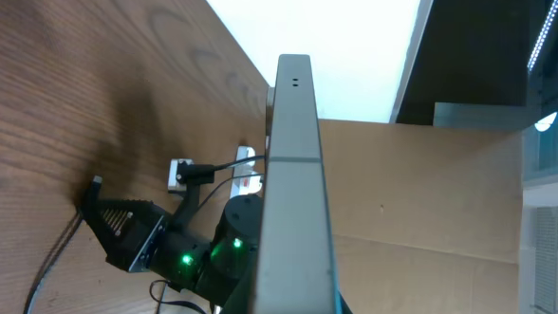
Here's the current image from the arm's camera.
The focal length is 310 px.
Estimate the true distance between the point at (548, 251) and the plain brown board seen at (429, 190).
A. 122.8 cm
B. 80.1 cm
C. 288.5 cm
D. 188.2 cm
C. 288.5 cm
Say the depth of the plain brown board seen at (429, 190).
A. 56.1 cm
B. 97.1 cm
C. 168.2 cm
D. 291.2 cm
B. 97.1 cm
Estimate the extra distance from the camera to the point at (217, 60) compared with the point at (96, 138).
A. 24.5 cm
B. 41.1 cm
A. 24.5 cm
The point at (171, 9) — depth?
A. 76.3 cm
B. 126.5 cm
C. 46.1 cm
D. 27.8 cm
C. 46.1 cm
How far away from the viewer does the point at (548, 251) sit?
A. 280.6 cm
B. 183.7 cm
A. 280.6 cm
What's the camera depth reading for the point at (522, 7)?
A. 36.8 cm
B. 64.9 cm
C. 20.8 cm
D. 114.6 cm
B. 64.9 cm
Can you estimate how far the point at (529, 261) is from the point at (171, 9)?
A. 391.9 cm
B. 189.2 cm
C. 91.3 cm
A. 391.9 cm
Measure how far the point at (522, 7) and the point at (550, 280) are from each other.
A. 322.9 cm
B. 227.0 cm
A. 322.9 cm
